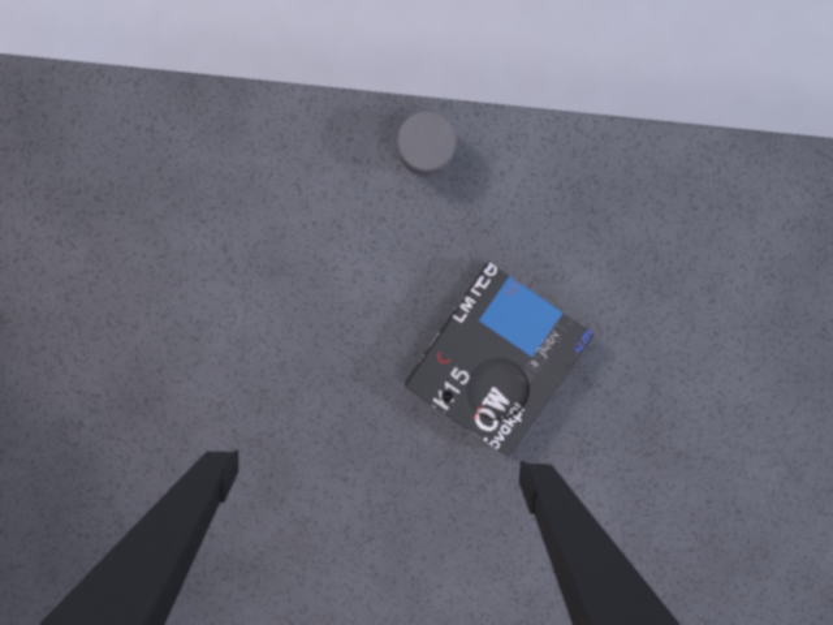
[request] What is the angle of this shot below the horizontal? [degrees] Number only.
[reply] 86
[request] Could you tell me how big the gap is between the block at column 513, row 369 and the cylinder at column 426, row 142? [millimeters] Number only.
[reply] 60
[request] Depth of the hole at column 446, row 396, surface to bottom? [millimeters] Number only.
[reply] 12
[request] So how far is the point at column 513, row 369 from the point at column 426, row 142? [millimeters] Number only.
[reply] 140
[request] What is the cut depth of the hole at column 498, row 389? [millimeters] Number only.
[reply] 7
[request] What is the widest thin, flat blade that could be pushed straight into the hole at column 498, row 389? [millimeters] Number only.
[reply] 37
